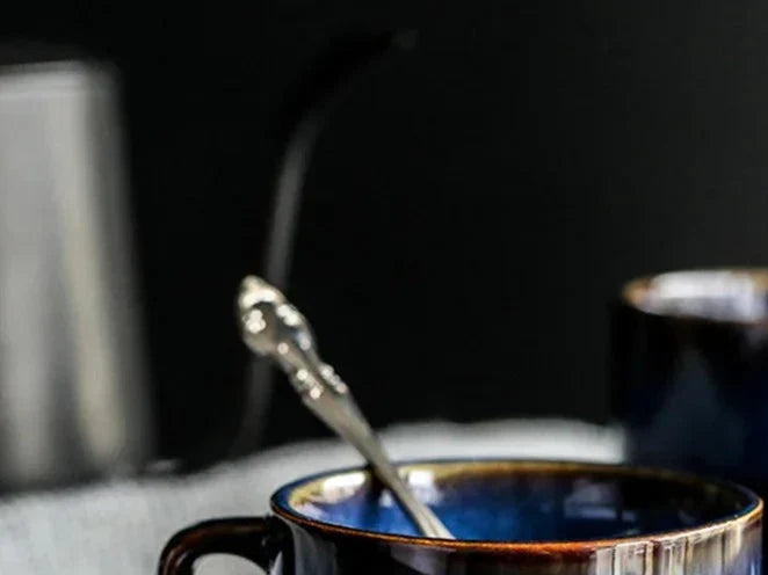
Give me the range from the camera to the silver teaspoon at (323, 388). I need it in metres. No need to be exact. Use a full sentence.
The camera's distance to the silver teaspoon at (323, 388) comes out to 0.61 m.
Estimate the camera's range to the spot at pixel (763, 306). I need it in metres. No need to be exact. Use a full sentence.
The camera sees the spot at pixel (763, 306) at a depth of 0.76 m.
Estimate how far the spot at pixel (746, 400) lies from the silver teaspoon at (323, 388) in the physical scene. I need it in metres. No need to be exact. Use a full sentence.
The segment joining the silver teaspoon at (323, 388) and the spot at pixel (746, 400) has a length of 0.10 m.
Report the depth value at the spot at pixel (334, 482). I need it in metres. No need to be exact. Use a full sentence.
In camera coordinates, the spot at pixel (334, 482) has a depth of 0.57 m.
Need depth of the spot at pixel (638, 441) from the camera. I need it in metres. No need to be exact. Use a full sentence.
The range from the camera to the spot at pixel (638, 441) is 0.69 m.
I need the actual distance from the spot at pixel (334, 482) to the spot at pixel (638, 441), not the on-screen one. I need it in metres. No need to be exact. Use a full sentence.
The distance from the spot at pixel (334, 482) to the spot at pixel (638, 441) is 0.13 m.
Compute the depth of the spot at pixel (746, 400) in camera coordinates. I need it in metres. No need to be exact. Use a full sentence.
The estimated depth of the spot at pixel (746, 400) from the camera is 0.66 m.
